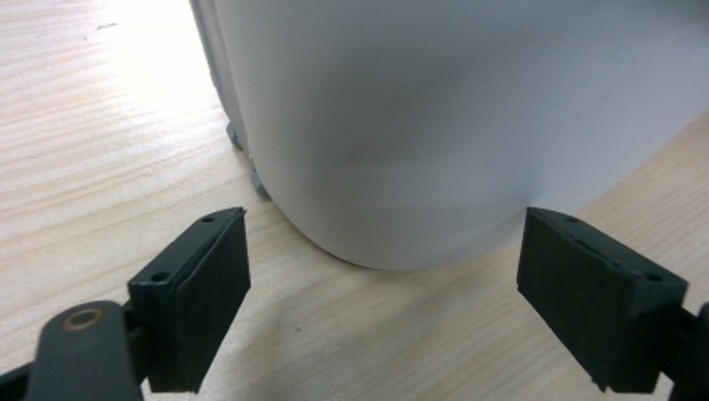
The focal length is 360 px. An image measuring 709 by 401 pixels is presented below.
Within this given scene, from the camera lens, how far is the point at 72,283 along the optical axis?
12.0 cm

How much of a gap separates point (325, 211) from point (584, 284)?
2.77 inches

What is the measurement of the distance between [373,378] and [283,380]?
0.027 m

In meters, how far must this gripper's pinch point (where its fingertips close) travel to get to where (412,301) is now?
0.033

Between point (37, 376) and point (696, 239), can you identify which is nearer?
point (37, 376)

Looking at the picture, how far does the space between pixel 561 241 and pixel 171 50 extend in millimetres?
211

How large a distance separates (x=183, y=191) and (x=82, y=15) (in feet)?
0.508

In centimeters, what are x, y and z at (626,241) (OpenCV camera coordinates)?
(11.4, 1.7, 15.1)

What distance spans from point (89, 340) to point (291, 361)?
0.068 m

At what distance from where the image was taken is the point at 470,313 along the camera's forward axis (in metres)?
0.126

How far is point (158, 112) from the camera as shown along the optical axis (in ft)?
0.559

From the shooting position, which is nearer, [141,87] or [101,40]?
[141,87]

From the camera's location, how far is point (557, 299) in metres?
0.081

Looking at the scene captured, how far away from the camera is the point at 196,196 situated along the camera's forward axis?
14.5 centimetres

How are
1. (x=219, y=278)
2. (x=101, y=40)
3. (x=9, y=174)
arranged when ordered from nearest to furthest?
(x=219, y=278), (x=9, y=174), (x=101, y=40)

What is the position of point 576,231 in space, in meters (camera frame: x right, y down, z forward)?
(0.049, 0.007, 0.079)

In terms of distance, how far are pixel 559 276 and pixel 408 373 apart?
0.057 meters

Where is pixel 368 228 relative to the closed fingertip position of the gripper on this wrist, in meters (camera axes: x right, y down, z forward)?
(-0.005, 0.001, 0.000)

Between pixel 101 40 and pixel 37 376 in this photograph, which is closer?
pixel 37 376

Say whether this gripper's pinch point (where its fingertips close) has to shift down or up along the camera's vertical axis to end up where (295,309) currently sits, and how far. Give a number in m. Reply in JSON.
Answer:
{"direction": "down", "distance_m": 0.029}

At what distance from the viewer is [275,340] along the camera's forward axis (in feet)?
0.378

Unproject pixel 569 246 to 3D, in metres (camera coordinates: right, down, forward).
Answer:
(0.046, 0.010, 0.077)

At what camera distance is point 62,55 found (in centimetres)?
18.9

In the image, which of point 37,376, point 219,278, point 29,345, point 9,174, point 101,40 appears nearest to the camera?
point 37,376

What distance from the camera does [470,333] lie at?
12.2 centimetres

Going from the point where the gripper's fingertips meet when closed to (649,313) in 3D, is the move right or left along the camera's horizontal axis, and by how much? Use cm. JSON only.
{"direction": "right", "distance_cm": 4.2}

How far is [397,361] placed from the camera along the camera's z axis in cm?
11.5
